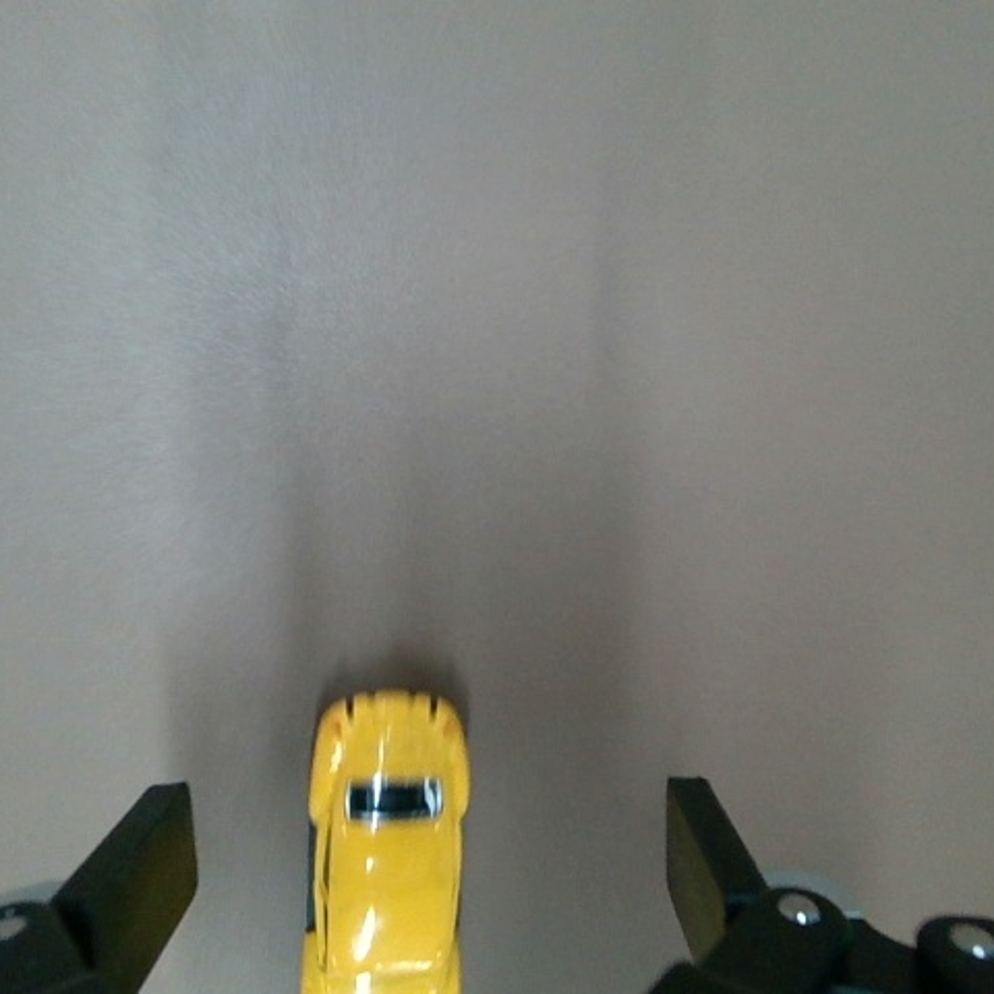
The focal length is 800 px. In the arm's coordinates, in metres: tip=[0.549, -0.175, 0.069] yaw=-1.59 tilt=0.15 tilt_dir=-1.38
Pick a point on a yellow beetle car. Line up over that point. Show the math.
Yellow beetle car: at (384, 856)
Going straight down, the gripper lands at: (418, 711)
Offset right in the picture: about -0.010 m
Offset up in the picture: about -0.031 m
Picture right, in the arm's axes = (cos(yaw), sin(yaw)) = (cos(-1.59), sin(-1.59)) = (-0.019, -1.000)
Picture up, in the arm's axes = (-sin(yaw), cos(yaw)) = (1.000, -0.019)
Move = offset right * picture right + offset up * picture up = -0.010 * (-0.019, -1.000) + (-0.031) * (1.000, -0.019) = (-0.031, 0.011) m
Target = tip + move = (0.549, -0.175) + (-0.031, 0.011) = (0.518, -0.164) m
Length of the move = sqrt((-0.031)^2 + 0.011^2) = 0.033 m
Already lined up (within 0.02 m)? 0.033 >= 0.02, so no
